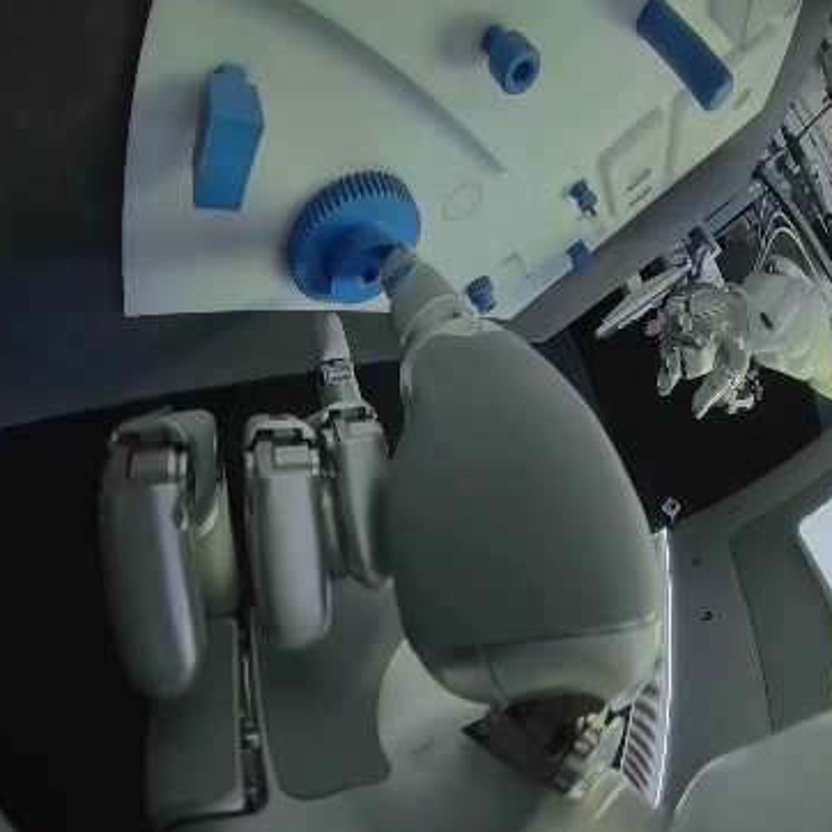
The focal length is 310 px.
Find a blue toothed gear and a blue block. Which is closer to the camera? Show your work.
Blue toothed gear: pixel (341, 242), depth: about 11.1 cm
Blue block: pixel (230, 127), depth: about 4.9 cm
Depths: 4.9 < 11.1
Closer: blue block
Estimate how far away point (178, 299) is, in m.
0.109
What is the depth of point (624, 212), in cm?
23.0
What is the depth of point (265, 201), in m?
0.096
